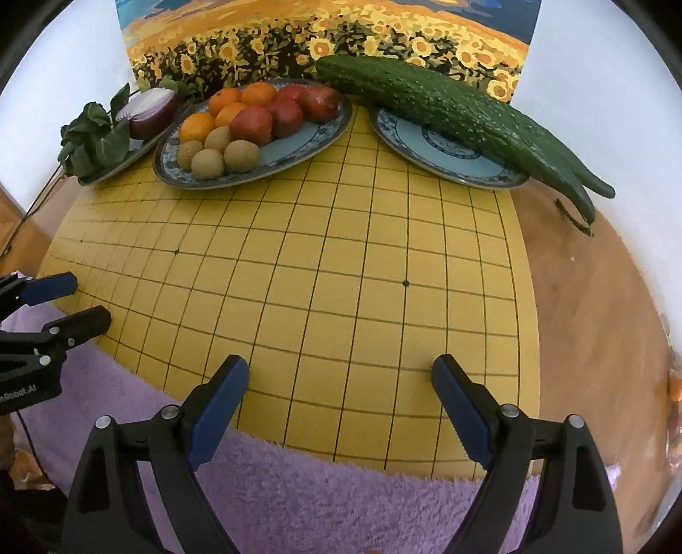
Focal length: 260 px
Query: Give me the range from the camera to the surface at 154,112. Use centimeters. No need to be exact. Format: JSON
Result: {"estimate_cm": 16}
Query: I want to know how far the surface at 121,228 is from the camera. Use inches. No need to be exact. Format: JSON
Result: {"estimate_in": 6}
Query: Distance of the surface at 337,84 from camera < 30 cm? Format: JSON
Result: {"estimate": true}
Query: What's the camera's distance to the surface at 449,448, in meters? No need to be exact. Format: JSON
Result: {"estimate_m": 0.10}
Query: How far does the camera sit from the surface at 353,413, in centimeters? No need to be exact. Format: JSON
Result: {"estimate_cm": 11}
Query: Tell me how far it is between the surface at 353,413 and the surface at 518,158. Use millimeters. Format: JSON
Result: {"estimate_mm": 199}
